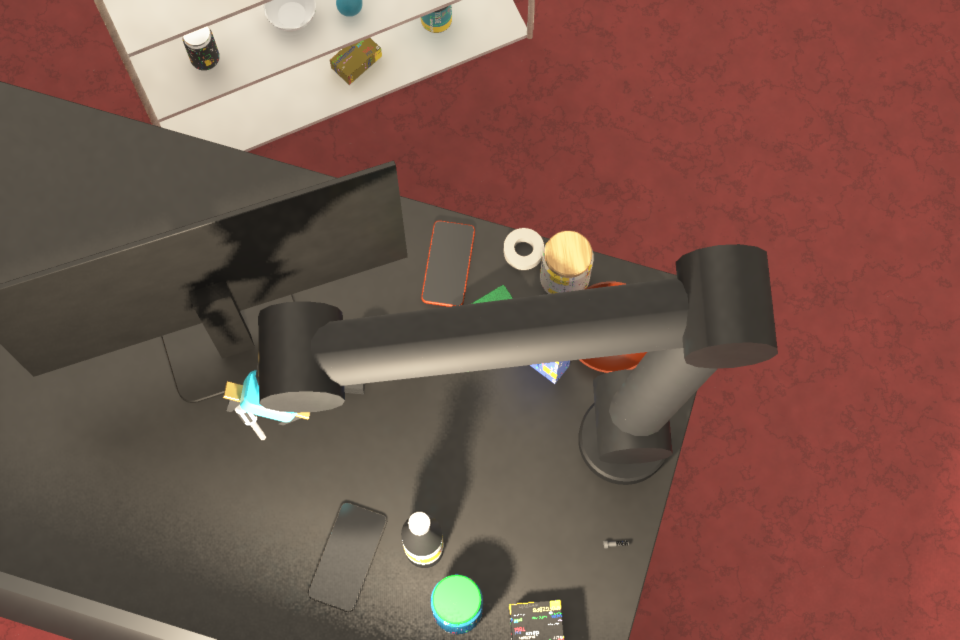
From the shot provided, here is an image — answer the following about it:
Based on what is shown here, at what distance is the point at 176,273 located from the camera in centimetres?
225.2

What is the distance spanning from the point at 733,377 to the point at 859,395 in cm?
27.7

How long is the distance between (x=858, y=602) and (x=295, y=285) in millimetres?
1575

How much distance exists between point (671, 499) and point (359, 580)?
115.5 centimetres

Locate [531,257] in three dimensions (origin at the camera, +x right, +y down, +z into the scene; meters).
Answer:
(0.084, -0.102, 2.623)

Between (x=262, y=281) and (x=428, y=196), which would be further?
(x=428, y=196)

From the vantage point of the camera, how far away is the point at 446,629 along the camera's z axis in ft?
7.962

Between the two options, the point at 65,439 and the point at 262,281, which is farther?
the point at 65,439

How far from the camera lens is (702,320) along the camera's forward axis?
72.85 inches

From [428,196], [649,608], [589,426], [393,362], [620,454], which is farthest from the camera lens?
[428,196]

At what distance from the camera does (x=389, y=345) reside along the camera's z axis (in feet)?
6.555

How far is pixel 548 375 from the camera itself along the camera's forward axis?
8.405ft

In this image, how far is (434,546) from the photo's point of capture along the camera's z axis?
2357 millimetres

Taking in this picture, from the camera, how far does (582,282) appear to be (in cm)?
255.3

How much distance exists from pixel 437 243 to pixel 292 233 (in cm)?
43.0

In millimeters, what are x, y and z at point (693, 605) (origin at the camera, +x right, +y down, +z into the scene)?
(450, 602, 3400)

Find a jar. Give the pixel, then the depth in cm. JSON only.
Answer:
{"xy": [566, 263], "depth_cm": 251.0}

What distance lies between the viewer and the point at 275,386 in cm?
202.7
